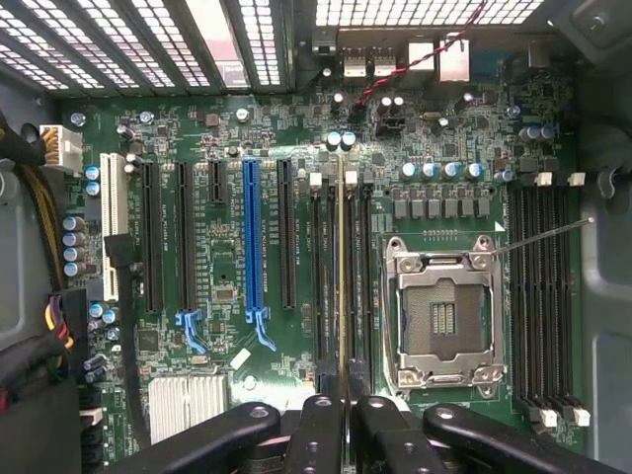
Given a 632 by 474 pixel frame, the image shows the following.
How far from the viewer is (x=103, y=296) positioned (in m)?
0.23

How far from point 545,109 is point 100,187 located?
284 millimetres

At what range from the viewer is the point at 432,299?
0.24 meters

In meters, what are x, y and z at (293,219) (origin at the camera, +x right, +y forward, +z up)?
(-0.013, 0.241, 0.014)

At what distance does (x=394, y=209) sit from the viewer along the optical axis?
240 mm

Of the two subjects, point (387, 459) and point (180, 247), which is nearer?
point (387, 459)

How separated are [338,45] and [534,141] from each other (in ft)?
0.46

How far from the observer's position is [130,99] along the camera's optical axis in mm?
240

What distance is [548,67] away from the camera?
8.88 inches

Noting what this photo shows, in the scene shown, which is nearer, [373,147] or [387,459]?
[387,459]

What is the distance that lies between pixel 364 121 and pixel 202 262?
134 mm

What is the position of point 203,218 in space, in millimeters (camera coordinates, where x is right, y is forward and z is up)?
(-69, 242, 14)

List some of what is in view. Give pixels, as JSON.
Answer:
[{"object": "ram", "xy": [343, 268]}]

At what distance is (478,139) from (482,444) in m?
0.20

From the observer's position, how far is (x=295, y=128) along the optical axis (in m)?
0.24

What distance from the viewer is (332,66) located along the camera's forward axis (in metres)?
0.24

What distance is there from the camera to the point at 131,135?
0.24m
